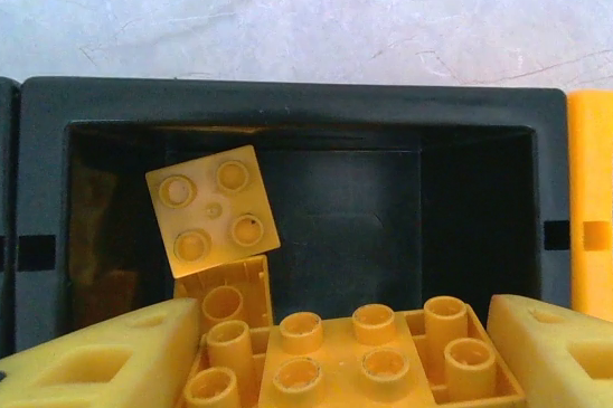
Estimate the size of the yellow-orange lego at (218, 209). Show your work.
Actual size ≈ 3.1 cm
Opposite edges: (159, 226), (266, 196)
Size in the image = √((266 - 159)² + (226 - 196)²) = 111 px
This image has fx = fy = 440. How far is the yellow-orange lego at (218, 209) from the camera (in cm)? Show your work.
Distance = focal length × actual size / size in the image = 440 × 3.1 / 111 = 12.3 cm
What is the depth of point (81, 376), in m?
0.069
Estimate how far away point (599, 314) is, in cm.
10.2
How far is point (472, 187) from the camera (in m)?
0.132
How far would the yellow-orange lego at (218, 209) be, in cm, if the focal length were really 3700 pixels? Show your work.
Distance = focal length × actual size / size in the image = 3700 × 3.1 / 111 = 103.3 cm
